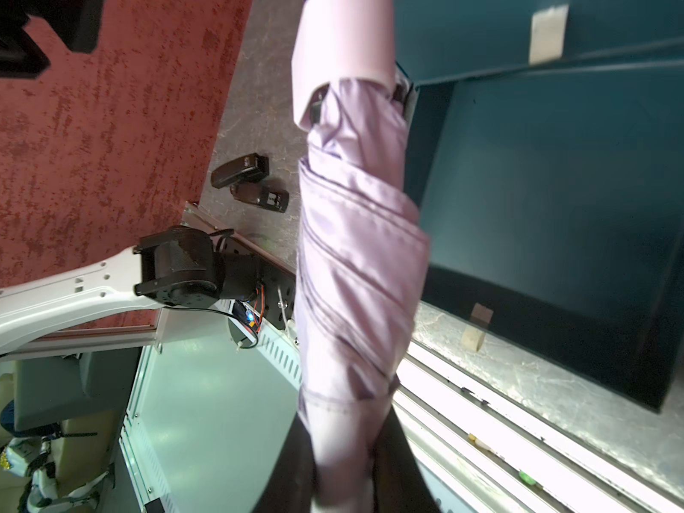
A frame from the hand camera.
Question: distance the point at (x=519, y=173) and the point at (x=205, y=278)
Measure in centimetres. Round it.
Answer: 33

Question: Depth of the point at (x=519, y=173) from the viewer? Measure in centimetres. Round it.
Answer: 24

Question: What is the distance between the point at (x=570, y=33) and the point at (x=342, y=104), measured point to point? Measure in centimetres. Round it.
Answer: 16

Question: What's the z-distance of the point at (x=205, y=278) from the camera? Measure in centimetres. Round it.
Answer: 33

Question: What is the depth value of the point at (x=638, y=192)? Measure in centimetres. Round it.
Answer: 19

